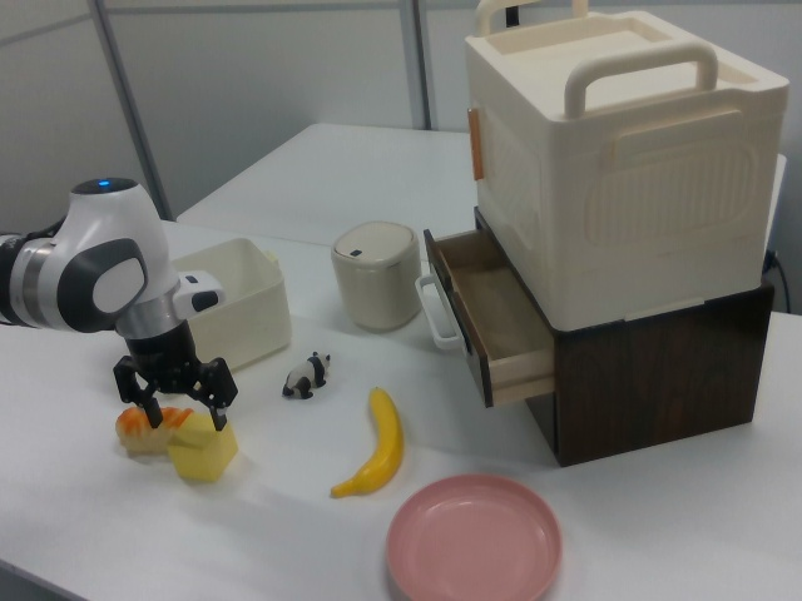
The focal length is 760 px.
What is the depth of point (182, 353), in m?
0.918
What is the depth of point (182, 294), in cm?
88.6
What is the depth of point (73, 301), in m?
0.747
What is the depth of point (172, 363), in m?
0.912
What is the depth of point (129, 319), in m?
0.865
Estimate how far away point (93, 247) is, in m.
0.770
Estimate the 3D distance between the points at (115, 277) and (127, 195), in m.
0.092
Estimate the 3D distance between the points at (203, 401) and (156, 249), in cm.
21.7
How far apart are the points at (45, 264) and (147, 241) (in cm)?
11.3
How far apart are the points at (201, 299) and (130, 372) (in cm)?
15.2
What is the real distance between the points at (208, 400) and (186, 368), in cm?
5.1
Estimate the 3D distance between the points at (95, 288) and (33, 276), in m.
0.062
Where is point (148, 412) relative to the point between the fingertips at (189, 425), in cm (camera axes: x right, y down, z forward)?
-5.0, -1.9, -1.4
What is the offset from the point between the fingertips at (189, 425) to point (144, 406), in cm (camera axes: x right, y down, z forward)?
-5.3, -2.8, -2.1
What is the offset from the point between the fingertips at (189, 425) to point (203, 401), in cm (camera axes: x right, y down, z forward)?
3.0, -3.8, -4.7
